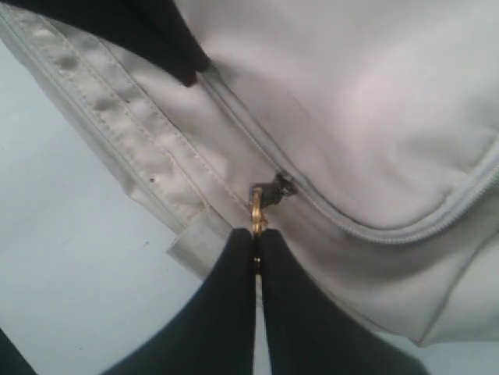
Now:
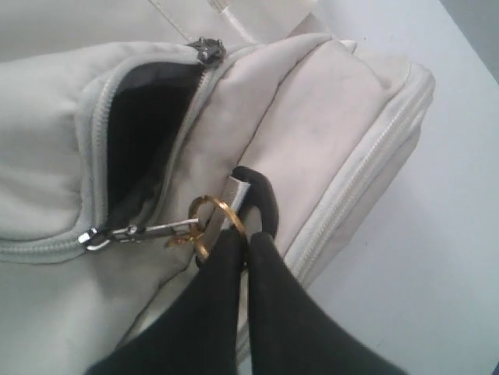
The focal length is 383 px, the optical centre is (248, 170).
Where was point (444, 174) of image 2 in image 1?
out of view
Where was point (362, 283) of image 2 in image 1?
out of view
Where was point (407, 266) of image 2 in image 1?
out of view
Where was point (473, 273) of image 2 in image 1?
out of view
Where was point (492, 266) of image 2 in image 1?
out of view
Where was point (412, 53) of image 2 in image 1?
out of view
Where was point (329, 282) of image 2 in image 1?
out of view
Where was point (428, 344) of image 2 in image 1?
out of view
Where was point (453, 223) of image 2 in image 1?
out of view
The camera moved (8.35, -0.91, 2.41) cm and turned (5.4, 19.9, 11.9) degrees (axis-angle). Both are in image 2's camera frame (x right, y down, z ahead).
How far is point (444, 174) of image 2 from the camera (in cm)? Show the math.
In image 1: out of view, so can't triangulate
Estimated depth ≈ 42.5 cm
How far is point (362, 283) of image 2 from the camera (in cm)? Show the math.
In image 1: out of view, so can't triangulate
Estimated depth ≈ 38.0 cm
